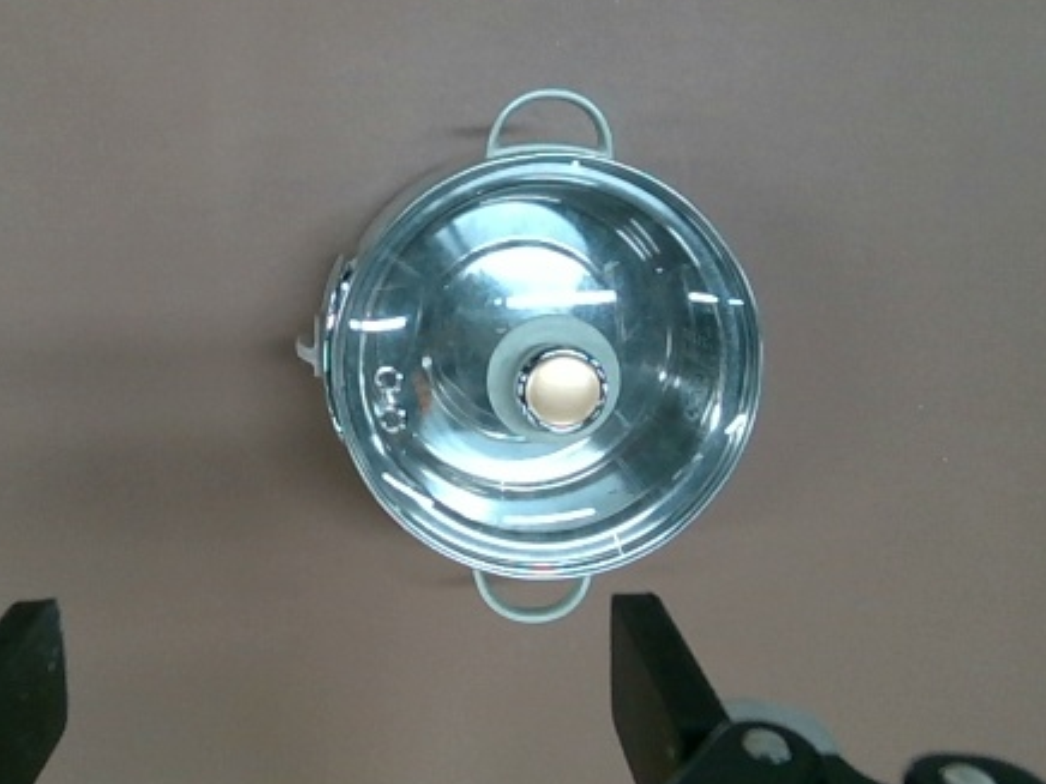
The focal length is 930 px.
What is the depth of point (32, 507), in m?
0.65
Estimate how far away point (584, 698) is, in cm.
67.0
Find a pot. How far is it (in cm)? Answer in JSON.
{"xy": [533, 344], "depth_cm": 47.4}
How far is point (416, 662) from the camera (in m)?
0.67
